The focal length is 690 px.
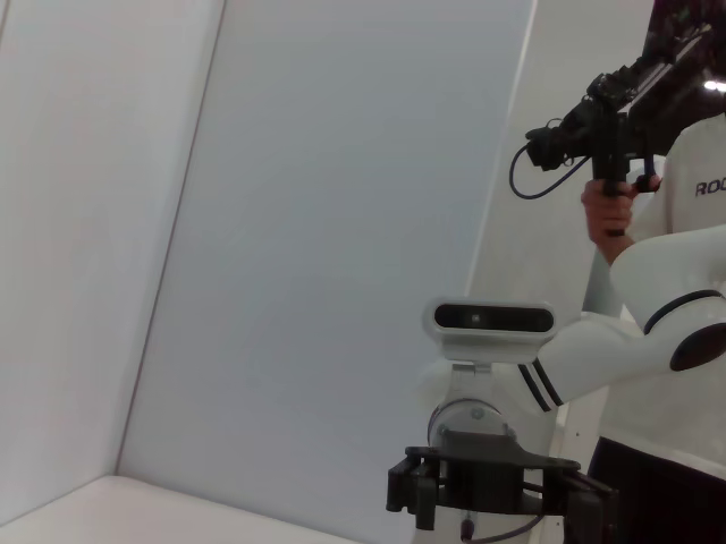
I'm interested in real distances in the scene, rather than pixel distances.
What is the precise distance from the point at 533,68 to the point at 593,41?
0.180 m

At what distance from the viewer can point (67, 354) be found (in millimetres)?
741

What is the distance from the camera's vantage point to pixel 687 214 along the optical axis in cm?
102.7

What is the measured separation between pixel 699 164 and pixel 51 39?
87.8 cm

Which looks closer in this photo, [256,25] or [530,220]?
[256,25]

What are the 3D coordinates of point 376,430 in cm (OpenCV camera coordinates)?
(2.6, 19.8, 88.3)

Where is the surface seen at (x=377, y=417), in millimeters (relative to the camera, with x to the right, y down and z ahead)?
(27, 183, 883)

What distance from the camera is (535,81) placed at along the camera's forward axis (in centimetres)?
198.6

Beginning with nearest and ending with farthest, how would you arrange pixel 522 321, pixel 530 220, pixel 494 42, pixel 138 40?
1. pixel 522 321
2. pixel 138 40
3. pixel 494 42
4. pixel 530 220

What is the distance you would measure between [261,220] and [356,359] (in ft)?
0.722

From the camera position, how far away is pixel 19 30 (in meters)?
0.557

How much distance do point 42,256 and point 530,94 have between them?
1.627m

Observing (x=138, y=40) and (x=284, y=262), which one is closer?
(x=138, y=40)

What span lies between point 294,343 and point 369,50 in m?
0.390

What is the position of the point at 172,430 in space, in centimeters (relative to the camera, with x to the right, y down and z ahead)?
(-24.0, 20.4, 91.1)

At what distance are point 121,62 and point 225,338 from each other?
14.32 inches

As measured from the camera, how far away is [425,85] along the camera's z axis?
88.0cm

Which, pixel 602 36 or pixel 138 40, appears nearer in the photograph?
pixel 138 40

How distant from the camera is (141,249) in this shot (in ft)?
2.783

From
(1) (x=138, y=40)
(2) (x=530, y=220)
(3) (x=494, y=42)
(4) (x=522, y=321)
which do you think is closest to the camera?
(4) (x=522, y=321)

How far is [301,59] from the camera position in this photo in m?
0.899

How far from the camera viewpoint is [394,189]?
882mm

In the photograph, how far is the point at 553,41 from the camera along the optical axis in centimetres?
198.5
